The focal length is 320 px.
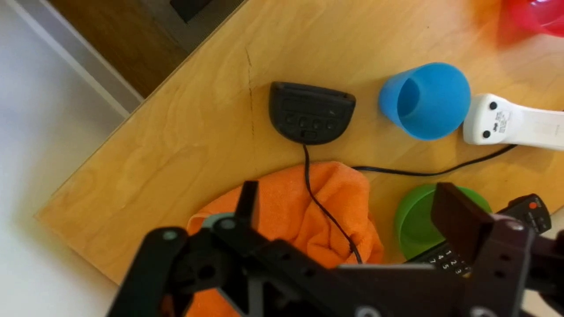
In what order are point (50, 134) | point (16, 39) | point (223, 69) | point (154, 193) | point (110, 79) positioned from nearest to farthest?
point (223, 69) < point (154, 193) < point (50, 134) < point (16, 39) < point (110, 79)

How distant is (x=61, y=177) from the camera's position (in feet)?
1.942

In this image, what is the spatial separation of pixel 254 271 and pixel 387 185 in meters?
0.367

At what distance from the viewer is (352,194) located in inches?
15.04

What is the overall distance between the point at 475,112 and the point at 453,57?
72mm

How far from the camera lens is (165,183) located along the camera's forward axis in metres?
0.415

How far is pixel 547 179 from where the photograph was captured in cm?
44.2

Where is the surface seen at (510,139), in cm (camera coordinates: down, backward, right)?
(-2.4, -38.7, 27.0)

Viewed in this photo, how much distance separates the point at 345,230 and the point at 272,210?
0.090 metres

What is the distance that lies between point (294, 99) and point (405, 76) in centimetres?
11.7

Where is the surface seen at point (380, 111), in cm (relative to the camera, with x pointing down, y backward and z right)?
(-6.1, -40.3, 12.0)

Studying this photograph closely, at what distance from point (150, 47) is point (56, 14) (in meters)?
0.293

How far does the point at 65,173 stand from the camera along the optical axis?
1.991 ft

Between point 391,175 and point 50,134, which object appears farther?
point 50,134

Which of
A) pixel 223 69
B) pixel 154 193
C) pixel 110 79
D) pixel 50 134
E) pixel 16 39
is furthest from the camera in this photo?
pixel 110 79

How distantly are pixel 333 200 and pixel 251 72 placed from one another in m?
0.180

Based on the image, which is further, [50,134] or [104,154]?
[50,134]

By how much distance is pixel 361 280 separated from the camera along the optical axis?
3.52 inches

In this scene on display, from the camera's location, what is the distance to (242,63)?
0.380 m

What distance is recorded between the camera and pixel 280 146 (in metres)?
0.408

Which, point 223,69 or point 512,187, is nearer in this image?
point 223,69

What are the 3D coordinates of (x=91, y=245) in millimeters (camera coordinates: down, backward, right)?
(114, -433, -258)

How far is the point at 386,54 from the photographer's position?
0.384 meters
